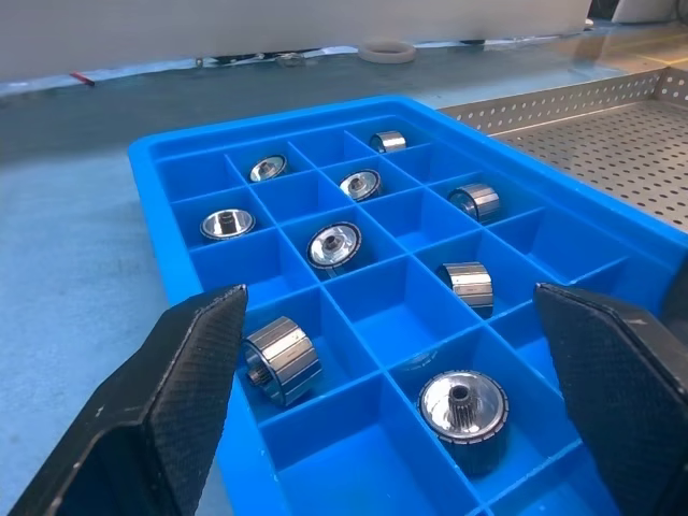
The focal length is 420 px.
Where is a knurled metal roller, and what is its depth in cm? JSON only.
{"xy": [476, 199], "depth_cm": 27.5}
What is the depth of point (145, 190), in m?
0.25
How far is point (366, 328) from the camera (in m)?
0.23
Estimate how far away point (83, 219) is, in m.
0.32
